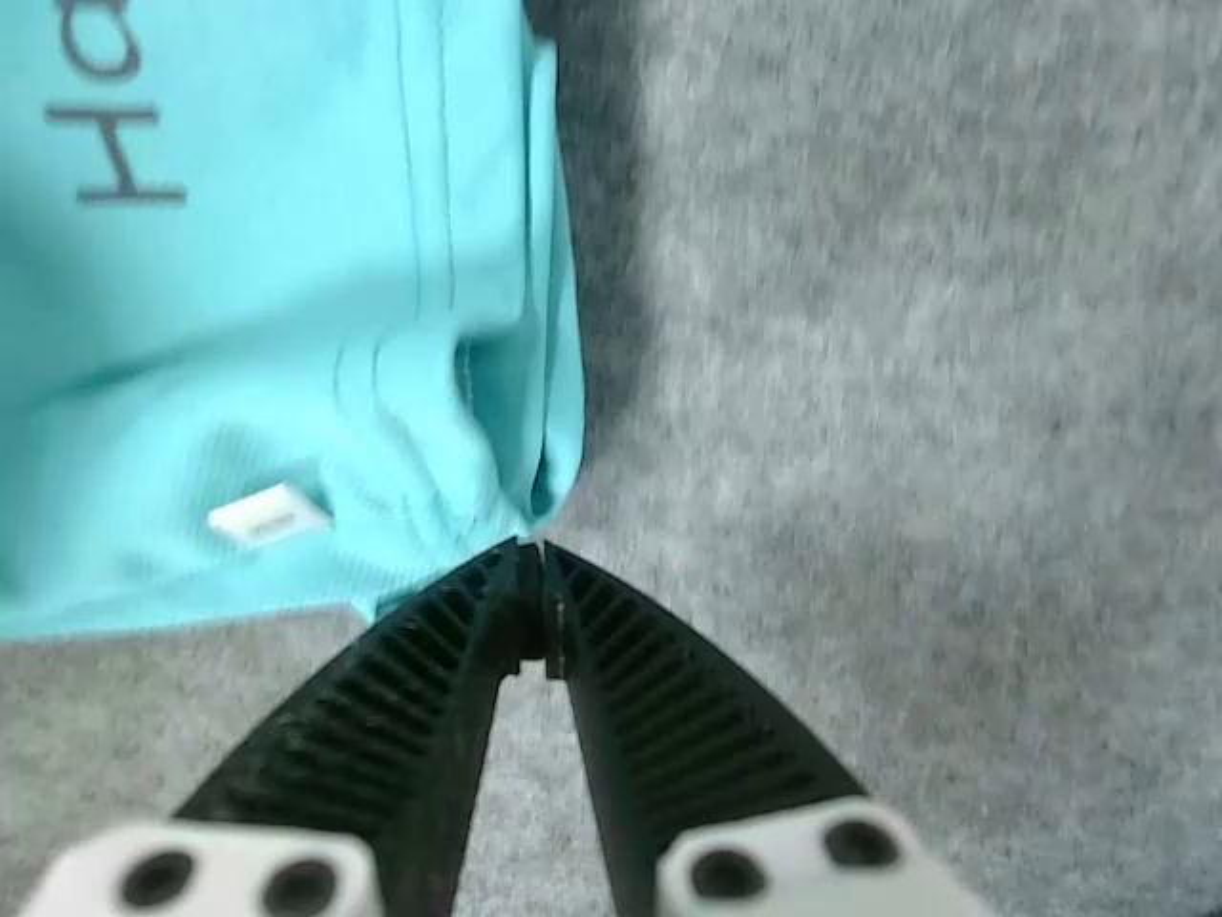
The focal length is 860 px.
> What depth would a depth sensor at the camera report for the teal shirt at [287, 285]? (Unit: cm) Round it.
16 centimeters
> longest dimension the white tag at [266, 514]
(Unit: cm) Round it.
2 centimeters
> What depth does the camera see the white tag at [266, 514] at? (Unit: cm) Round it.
17 centimeters
